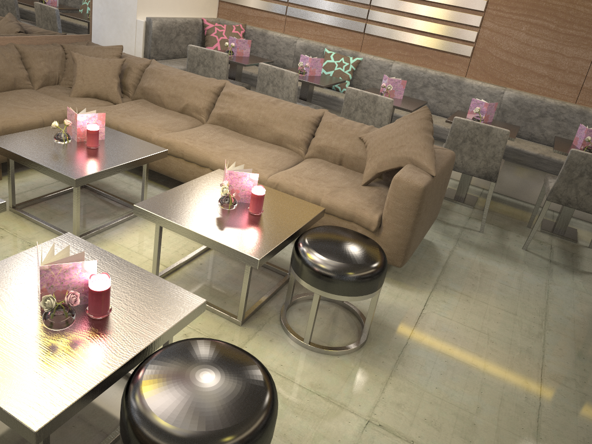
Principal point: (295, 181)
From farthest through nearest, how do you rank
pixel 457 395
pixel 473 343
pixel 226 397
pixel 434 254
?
pixel 434 254
pixel 473 343
pixel 457 395
pixel 226 397

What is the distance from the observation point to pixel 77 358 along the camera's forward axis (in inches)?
55.0

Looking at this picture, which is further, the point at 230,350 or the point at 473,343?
the point at 473,343

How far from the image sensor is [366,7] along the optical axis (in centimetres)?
506

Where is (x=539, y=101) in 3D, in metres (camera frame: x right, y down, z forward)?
(2.11, -0.70, 4.43)

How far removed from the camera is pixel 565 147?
3.68 meters

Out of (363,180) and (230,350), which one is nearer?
(230,350)

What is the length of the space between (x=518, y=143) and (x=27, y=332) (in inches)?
159

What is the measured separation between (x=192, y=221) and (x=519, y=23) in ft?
12.0

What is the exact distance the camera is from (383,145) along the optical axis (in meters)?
2.93

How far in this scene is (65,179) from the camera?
243cm

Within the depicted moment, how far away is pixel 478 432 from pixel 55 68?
11.7ft

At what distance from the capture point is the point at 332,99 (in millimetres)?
4874

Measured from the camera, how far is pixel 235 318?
2271mm

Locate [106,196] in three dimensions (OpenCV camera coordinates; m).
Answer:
(-1.18, 0.09, 3.16)

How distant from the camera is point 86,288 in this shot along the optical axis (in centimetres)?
158

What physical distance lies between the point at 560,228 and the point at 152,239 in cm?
299

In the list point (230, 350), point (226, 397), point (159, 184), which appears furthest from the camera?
point (159, 184)

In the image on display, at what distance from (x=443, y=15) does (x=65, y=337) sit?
14.2 feet

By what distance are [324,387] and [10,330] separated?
3.78 feet

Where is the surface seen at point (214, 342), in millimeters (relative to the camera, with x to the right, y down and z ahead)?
(-241, 478, 1518)

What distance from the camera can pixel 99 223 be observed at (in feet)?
9.41

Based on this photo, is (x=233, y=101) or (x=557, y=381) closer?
(x=557, y=381)
